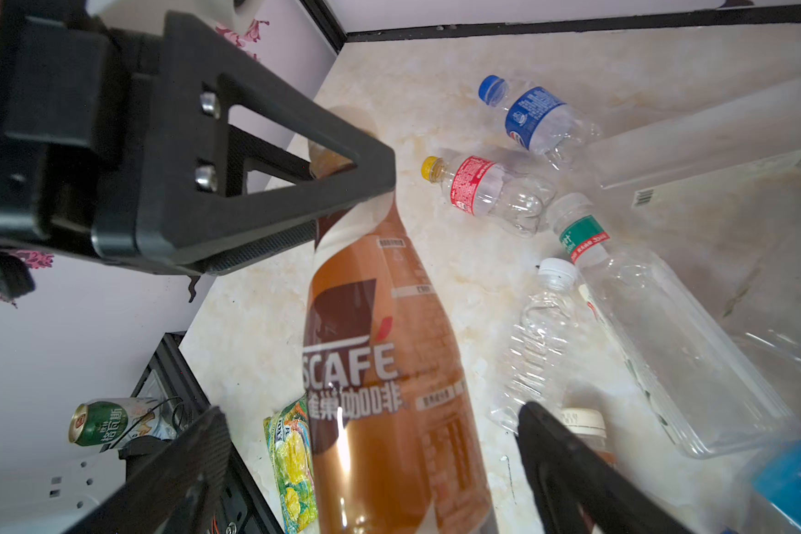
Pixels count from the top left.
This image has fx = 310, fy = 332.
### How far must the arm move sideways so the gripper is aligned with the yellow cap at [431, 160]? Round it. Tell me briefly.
8 centimetres right.

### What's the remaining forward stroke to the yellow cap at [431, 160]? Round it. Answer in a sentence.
The yellow cap at [431, 160] is 34 centimetres ahead.

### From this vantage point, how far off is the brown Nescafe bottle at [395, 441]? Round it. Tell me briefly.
Roughly 8 centimetres from the viewpoint.

